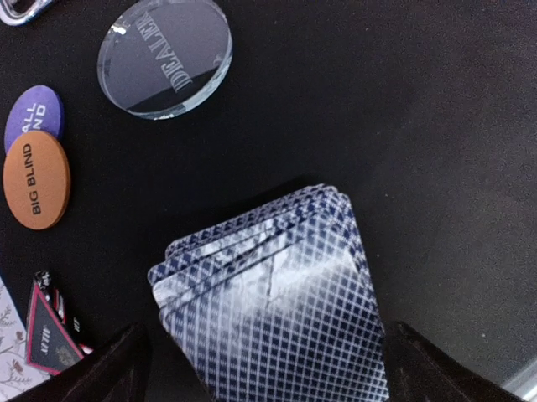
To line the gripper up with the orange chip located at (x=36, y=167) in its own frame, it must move 6 cm up.
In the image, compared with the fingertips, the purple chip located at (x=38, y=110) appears higher.
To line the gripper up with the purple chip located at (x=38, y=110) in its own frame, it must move 8 cm up.
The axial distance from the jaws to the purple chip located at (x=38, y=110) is 5 cm.
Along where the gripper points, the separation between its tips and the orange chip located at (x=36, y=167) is 4 cm.
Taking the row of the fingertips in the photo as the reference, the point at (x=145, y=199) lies above it.
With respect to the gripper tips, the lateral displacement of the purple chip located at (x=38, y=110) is 12 cm left.
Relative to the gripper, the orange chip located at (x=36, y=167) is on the left.
